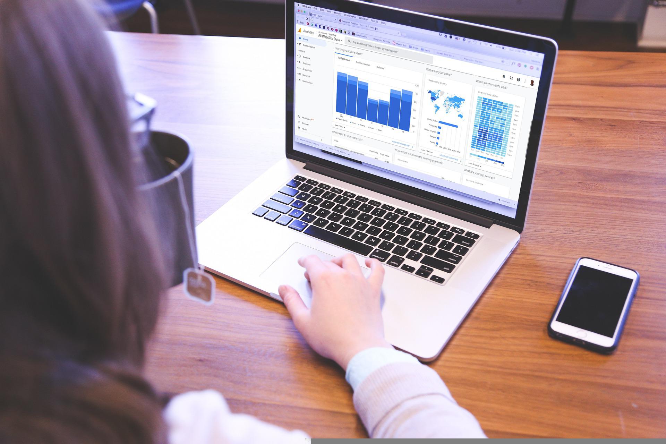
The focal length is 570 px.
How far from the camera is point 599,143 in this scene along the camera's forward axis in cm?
103

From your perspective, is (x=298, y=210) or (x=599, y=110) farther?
(x=599, y=110)

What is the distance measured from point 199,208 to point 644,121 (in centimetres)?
84

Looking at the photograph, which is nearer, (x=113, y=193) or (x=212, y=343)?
(x=113, y=193)

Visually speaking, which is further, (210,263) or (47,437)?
(210,263)

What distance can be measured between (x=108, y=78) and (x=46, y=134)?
61 millimetres

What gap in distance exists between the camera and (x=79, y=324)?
403 millimetres

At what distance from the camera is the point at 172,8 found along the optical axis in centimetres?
353

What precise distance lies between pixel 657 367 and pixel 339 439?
37 centimetres

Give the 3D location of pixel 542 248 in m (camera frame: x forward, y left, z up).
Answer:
(0.82, -0.30, -0.04)

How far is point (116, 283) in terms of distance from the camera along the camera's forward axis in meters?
0.41

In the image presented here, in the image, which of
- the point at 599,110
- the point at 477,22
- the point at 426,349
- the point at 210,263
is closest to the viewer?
the point at 426,349

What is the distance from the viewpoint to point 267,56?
1312mm

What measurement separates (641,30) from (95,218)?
130 inches

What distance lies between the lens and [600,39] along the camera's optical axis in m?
3.10

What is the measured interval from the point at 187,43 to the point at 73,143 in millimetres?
1089

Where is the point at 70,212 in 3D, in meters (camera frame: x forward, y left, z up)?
(0.38, 0.17, 0.01)

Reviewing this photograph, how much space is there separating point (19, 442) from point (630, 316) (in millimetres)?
670

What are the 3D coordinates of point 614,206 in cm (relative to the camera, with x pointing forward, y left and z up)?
(89, -44, 2)

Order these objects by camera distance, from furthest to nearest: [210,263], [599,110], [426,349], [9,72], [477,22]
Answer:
[477,22], [599,110], [210,263], [426,349], [9,72]

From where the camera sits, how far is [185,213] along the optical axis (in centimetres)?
62

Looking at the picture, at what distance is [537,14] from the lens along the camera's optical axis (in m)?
3.27

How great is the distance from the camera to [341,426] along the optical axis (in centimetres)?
60
